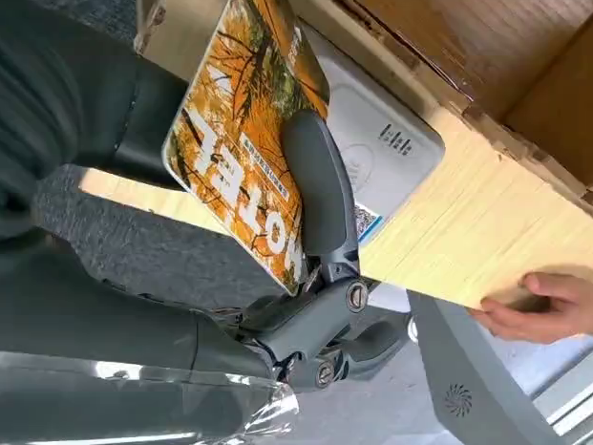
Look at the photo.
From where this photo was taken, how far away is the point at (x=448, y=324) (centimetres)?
125.8 cm
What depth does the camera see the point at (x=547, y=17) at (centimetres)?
15.0 cm
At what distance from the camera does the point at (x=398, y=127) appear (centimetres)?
20.3 cm
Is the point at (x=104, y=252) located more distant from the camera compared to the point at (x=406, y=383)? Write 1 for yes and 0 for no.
0
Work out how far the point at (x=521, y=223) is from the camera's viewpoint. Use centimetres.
33.4 cm
